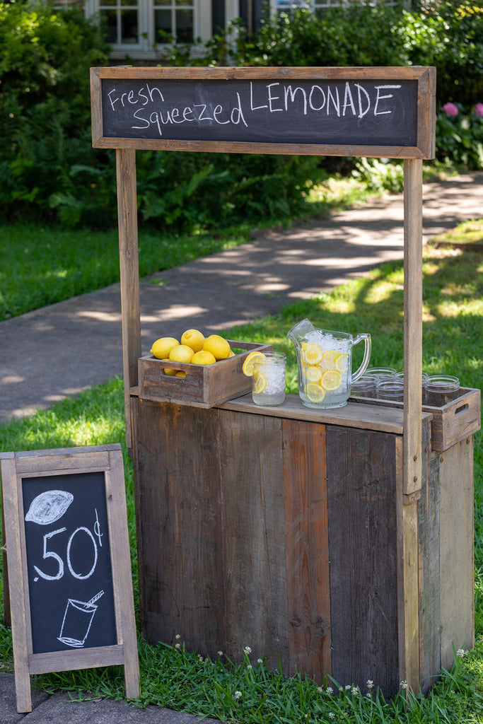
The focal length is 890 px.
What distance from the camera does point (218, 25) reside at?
13.7 metres

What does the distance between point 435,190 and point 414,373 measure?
33.8 ft

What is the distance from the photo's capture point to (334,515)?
2.71 m

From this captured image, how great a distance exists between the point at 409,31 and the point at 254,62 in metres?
3.18

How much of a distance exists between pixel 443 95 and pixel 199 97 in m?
13.0

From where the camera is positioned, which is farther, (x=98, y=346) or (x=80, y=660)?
(x=98, y=346)

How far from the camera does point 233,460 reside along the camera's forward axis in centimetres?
288

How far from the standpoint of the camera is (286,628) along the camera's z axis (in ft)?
9.48

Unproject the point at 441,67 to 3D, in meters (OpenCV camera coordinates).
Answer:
(3.22, -4.74, 14.32)

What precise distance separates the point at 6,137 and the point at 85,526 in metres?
9.08

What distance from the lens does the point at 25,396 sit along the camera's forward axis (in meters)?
5.53

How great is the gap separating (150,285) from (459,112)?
8256 mm

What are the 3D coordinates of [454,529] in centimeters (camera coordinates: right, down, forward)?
(68, 54, 286)

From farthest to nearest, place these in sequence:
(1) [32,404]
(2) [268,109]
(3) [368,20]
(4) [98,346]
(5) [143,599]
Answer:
(3) [368,20], (4) [98,346], (1) [32,404], (5) [143,599], (2) [268,109]

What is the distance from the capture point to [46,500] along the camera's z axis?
9.64ft

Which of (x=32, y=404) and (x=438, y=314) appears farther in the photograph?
(x=438, y=314)

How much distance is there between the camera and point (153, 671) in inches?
118

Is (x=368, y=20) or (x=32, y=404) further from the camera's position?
(x=368, y=20)

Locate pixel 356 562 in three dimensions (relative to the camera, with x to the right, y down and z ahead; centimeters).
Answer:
(35, 61, 270)

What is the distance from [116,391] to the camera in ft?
17.9

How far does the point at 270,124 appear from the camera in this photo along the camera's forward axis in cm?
260

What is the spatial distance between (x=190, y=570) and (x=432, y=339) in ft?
11.6

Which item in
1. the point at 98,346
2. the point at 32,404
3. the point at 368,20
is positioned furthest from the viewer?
the point at 368,20
